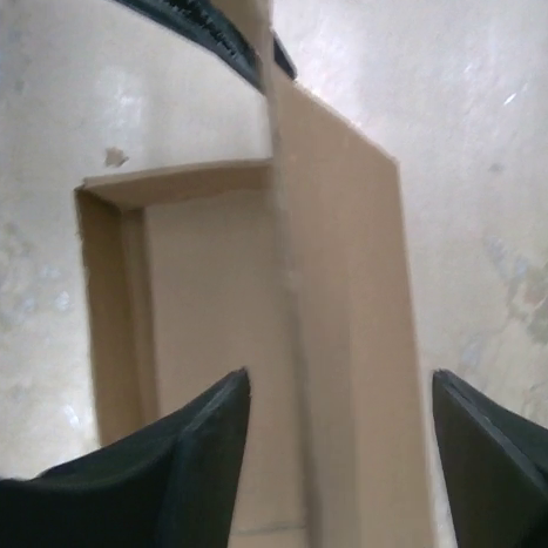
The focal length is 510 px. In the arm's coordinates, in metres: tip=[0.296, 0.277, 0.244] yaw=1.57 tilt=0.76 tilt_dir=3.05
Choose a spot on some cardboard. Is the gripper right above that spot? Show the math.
Cardboard: pixel (198, 310)
Where the gripper would land: (319, 292)
Gap right in the image ≈ -0.088 m
Gap up in the image ≈ -0.013 m
Image right, in the arm's axes = (cos(yaw), sin(yaw)) = (cos(1.57), sin(1.57)) = (0.001, 1.000)
Image up, in the arm's axes = (-sin(yaw), cos(yaw)) = (-1.000, 0.001)
Move = gap right × image right + gap up × image up = -0.088 × (0.001, 1.000) + (-0.013) × (-1.000, 0.001) = (0.013, -0.088) m
New position = tip + move = (0.296, 0.277) + (0.013, -0.088) = (0.309, 0.189) m
Distance to move = √(0.013² + (-0.088)²) = 0.089 m
Lined up (within 0.02 m)? 0.089 ≥ 0.02, so no
